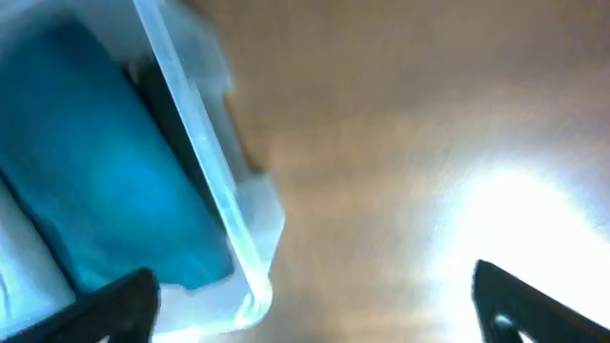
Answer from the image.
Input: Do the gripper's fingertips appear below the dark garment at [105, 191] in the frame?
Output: Yes.
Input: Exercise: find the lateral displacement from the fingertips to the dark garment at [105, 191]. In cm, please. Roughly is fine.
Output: 16 cm to the left.
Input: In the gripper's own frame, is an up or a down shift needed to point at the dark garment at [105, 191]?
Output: Down.
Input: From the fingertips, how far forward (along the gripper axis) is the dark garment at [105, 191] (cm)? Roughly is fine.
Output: 14 cm.
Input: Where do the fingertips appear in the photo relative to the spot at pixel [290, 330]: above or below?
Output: Above.
